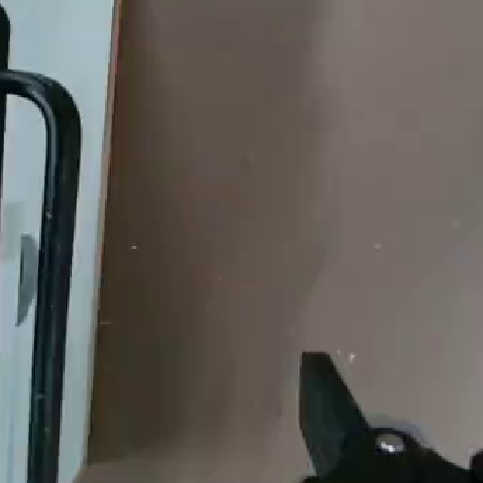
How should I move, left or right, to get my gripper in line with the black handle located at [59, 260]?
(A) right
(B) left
(B)
